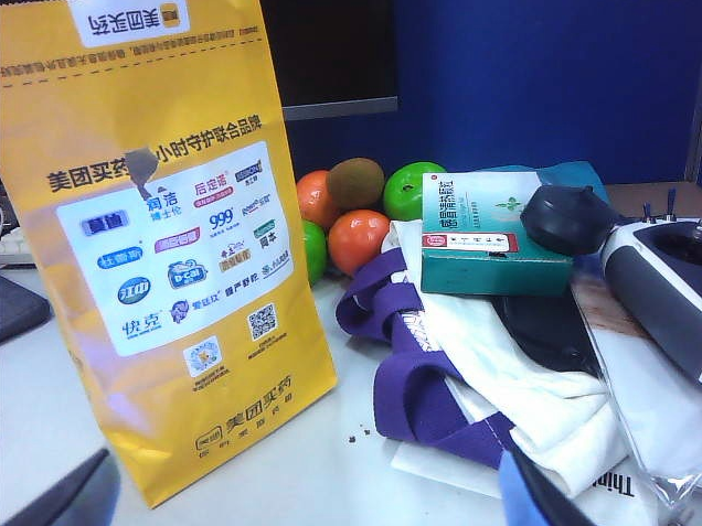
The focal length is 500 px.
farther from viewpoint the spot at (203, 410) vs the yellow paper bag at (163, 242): spot at (203, 410)
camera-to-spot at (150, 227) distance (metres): 0.245
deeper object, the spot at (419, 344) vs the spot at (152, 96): spot at (419, 344)
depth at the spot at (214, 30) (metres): 0.248
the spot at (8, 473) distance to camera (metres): 0.353
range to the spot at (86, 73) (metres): 0.208
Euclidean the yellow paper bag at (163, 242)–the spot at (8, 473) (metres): 0.238
